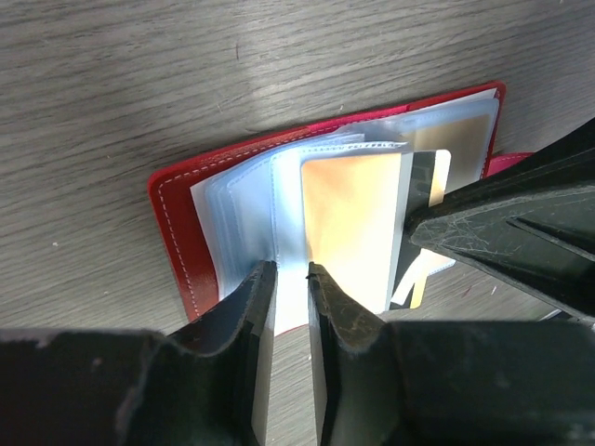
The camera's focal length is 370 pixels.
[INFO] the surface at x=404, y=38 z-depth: 0.131 m
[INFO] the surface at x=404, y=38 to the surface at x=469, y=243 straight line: 0.081 m
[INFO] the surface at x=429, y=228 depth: 0.140 m
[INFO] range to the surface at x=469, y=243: 0.143 m
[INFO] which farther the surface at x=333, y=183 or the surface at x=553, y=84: the surface at x=553, y=84
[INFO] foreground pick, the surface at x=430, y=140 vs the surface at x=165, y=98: the surface at x=165, y=98
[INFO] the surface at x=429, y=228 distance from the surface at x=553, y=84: 0.114 m
